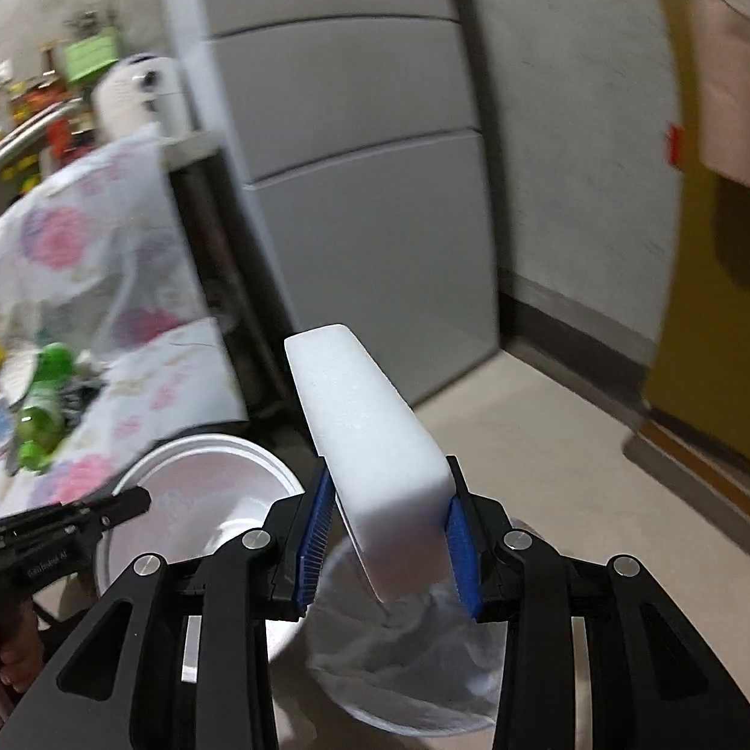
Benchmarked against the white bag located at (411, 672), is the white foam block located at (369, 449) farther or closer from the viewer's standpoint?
Closer
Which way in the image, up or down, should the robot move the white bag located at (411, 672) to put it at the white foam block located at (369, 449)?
Up
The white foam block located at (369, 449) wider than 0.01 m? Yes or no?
Yes
